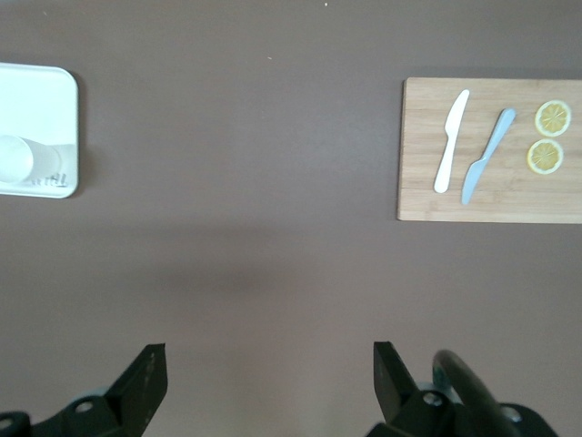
Need depth of the spot at pixel (316, 325) from the camera. Use cm.
=> 64.9 centimeters
is the camera less than 100 centimeters away from the spot at pixel (308, 124)
True or false?
=> true
Tell me the distance from the viewpoint to the spot at pixel (386, 201). Use cm.
=> 62.0 centimeters
Tell me the distance from the viewpoint to the spot at pixel (396, 273). Use cm.
=> 63.5 centimeters
Depth to the spot at pixel (240, 310), please. Use cm.
=> 64.8 centimeters
distance from camera to the spot at pixel (102, 56), in cm?
=> 59.6 centimeters
